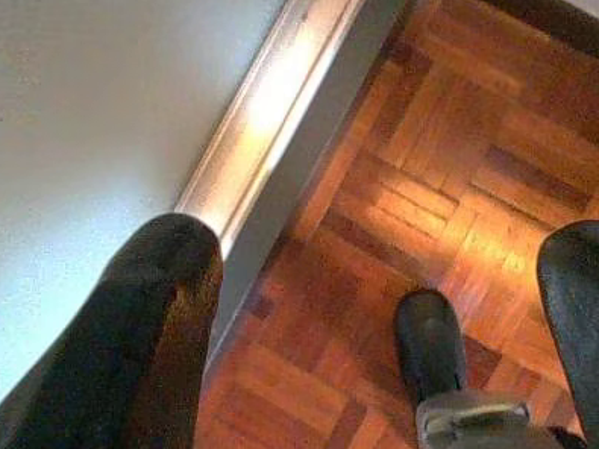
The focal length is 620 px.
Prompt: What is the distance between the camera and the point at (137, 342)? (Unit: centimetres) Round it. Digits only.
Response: 7

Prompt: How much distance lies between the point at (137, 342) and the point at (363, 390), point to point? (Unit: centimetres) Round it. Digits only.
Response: 62

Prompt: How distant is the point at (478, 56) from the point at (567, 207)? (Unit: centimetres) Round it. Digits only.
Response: 19

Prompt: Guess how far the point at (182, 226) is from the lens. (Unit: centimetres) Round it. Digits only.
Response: 10

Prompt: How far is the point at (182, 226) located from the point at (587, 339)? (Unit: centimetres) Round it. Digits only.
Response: 6

